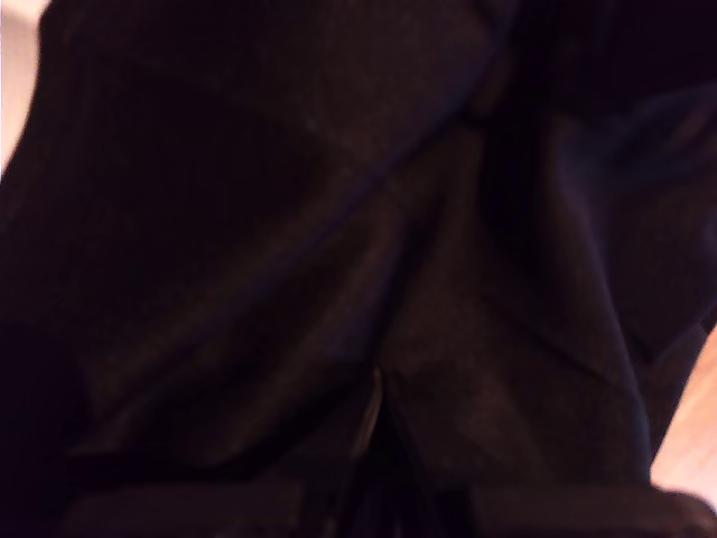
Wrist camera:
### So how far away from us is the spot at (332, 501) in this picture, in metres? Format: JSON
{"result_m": 0.071}

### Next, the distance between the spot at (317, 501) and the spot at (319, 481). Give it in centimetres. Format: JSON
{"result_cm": 1.6}

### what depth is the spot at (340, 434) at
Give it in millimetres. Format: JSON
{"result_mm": 95}

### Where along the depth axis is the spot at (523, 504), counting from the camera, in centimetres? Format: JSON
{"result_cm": 5.4}

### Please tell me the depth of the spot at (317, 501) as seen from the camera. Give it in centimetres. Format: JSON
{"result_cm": 6.3}

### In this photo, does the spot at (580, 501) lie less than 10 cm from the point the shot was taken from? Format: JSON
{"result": true}

